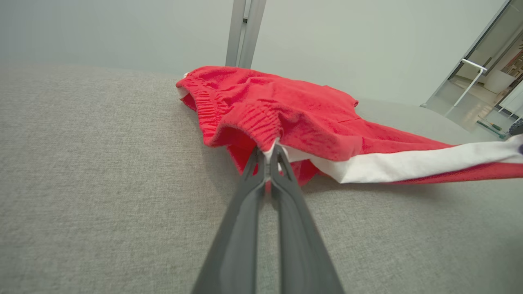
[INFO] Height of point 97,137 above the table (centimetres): 0.0
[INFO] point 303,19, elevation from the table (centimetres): 7.0
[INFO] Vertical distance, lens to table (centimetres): 13.3
